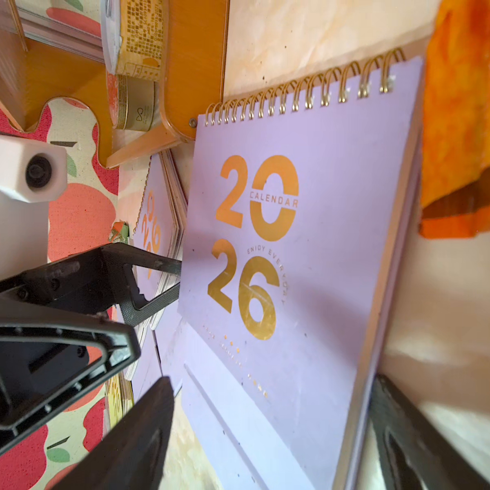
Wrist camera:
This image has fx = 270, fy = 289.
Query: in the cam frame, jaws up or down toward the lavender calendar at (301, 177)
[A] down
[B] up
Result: [B]
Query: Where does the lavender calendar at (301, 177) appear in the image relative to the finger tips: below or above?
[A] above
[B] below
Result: [A]
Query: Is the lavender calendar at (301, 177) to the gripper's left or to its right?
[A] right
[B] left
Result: [A]
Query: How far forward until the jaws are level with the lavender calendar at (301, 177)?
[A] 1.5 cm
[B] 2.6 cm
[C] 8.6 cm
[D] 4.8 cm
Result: [D]
